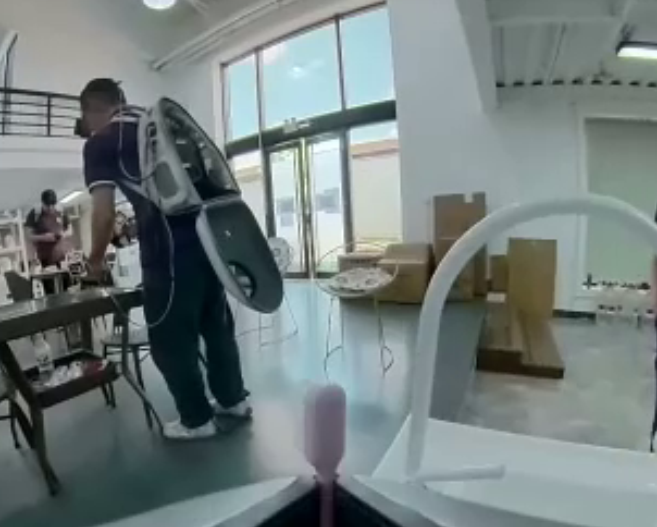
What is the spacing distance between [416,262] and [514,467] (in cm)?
346.3

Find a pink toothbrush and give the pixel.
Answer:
(325, 425)

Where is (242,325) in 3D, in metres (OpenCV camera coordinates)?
(-0.806, 0.572, 2.973)

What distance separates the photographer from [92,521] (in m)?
0.71

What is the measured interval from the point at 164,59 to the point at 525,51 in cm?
607.0

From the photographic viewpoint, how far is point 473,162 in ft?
13.10

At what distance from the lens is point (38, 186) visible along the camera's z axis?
14.729 feet

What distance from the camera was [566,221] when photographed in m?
3.57

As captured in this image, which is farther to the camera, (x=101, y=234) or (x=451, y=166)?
(x=451, y=166)

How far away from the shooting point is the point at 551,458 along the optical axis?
375mm

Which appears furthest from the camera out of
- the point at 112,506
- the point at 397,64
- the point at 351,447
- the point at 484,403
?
the point at 397,64

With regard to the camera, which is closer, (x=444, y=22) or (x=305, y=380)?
(x=305, y=380)

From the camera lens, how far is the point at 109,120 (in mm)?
1076

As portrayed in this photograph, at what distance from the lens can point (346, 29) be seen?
482.1cm

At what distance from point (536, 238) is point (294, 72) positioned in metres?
4.55

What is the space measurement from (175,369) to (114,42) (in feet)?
21.94

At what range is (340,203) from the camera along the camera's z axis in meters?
5.31

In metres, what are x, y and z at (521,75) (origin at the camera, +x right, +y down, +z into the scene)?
(2.186, -2.219, 3.313)
